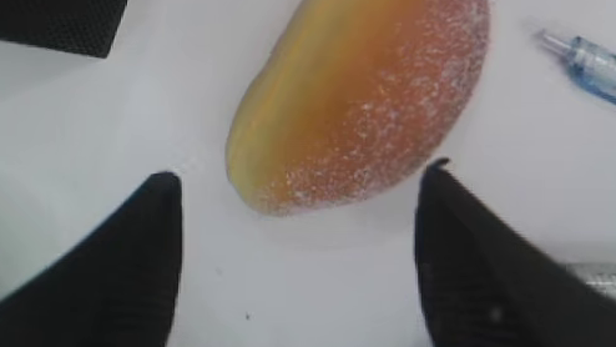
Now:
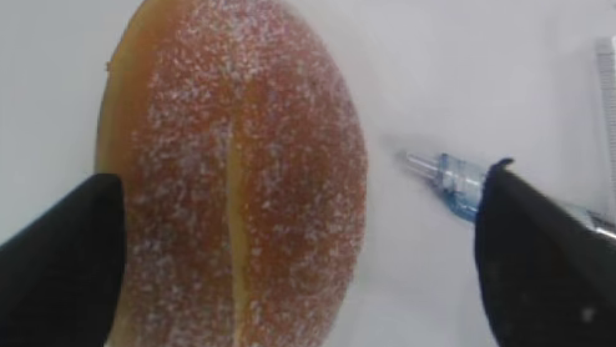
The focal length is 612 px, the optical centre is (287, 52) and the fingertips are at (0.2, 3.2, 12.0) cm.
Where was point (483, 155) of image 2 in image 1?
[608, 40]
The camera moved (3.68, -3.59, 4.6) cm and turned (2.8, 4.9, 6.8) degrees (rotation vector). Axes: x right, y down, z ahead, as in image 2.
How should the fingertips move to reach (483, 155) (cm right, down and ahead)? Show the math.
Same point in image 1: (608, 40)
Lens distortion: small
With the camera's turn undone = (608, 40) rotated by (-2.8, -4.9, -6.8) degrees = (542, 36)
Shift in y = 36 - 155 = -119 px
Pixels from centre = 36 - 52 = -16 px
Depth = (focal length * move down - pixels from centre * move ahead) / shift = (612 * (-3.59) - (-16) * 4.6) / (-119) = (-2197.08 - (-73.6)) / (-119) = -2123.48 / (-119) = 17.8 cm
Right of the camera = (x - centre x) * depth / focal length = (483 - 287) * 17.8 / 612 = 5.7 cm
Down from the camera = (y - centre y) * depth / focal length = (155 - 52) * 17.8 / 612 = 3.0 cm
From the fingertips = (right, down, depth) - fingertips = (5.7, 3.0, 17.8) - (0.2, 3.2, 12.0) = (5.5, -0.2, 5.8) cm
Between the fingers? no
